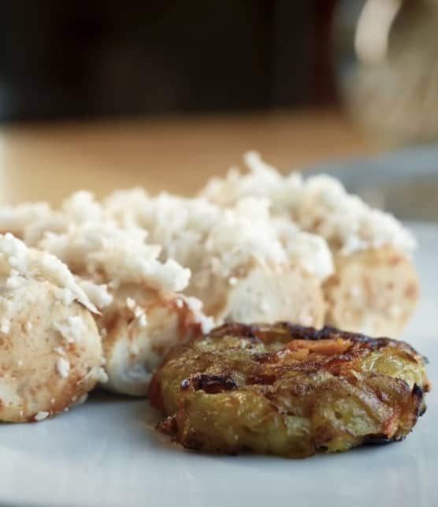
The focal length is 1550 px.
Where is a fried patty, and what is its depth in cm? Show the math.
Location: (287, 391)
Edge pixels: (148, 393), (427, 389)
Apparent span = √((427 - 148)² + (393 - 389)²) = 279 px
True span ≈ 6.4 cm
Depth = focal length · true span / apparent span = 1550 · 6.4 / 279 = 35.6 cm
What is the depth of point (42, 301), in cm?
36.9
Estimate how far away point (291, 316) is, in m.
0.42
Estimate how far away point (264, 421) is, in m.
0.35
